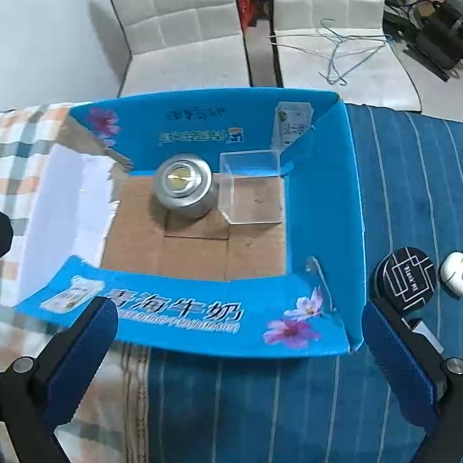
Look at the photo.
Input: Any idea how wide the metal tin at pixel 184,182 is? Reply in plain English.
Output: The real-world width of the metal tin at pixel 184,182 is close to 0.067 metres.
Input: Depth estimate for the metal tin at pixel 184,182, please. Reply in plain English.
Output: As far as I can tell, the metal tin at pixel 184,182 is 0.334 metres from the camera.
